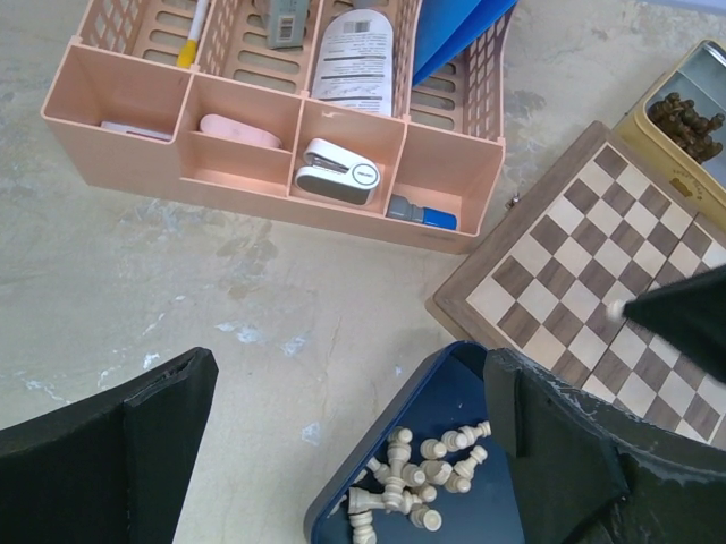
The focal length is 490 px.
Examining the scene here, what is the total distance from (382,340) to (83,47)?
304 mm

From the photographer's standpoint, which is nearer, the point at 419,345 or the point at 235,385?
the point at 235,385

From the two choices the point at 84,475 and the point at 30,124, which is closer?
the point at 84,475

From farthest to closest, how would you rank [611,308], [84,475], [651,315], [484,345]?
1. [611,308]
2. [484,345]
3. [651,315]
4. [84,475]

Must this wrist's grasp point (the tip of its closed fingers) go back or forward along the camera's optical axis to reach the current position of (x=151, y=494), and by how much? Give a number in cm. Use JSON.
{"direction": "back", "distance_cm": 4.2}

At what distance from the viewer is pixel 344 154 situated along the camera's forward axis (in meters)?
0.398

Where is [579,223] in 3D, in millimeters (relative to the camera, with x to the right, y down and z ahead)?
(206, -46, 456)

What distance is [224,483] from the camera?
0.348m

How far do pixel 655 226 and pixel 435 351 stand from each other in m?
0.265

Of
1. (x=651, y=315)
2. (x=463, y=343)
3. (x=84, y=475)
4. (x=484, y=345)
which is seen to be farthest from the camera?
(x=484, y=345)

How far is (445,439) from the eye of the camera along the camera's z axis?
0.380m

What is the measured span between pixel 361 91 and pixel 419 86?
79mm

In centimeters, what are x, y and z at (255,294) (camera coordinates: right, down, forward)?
(-8.6, 1.8, 39.8)

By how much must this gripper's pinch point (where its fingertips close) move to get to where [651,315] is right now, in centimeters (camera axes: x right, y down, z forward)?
(18.6, 0.1, 15.4)

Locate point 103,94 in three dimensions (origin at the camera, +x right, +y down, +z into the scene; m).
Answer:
(-0.200, -0.137, 0.383)

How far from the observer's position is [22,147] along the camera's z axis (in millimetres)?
400

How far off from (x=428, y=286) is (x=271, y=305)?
0.136 metres

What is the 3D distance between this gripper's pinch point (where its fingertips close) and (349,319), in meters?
0.260

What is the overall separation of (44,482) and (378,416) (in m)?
0.328

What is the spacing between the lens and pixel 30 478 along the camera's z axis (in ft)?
0.230

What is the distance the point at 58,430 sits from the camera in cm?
8.3

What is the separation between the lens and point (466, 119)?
1.559ft

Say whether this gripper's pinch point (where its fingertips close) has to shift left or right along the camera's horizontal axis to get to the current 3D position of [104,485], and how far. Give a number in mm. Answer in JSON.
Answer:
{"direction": "left", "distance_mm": 45}

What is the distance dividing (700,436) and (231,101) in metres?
0.479

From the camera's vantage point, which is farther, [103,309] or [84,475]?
[103,309]

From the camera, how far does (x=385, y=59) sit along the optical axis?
453 mm

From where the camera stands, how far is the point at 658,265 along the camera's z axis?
18.04 inches
